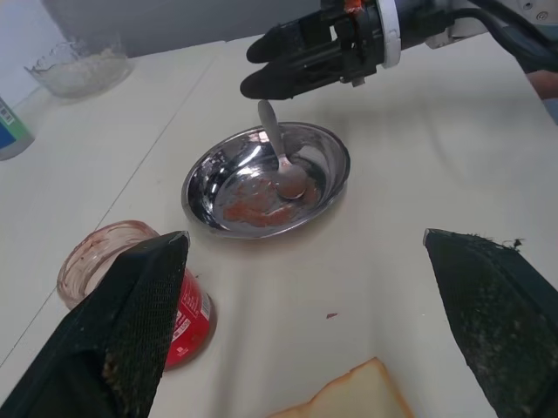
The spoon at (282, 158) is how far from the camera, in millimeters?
The camera is 300 millimeters from the spoon at (282, 158).
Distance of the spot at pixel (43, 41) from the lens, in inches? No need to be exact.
Roughly 26 inches from the viewpoint.
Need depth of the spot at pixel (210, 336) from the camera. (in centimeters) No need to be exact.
Its depth is about 21 centimeters.
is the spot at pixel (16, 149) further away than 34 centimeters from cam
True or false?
True.
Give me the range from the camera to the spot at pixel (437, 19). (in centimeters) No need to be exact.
That's 22 centimeters.
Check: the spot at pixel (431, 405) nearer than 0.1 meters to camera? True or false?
False.
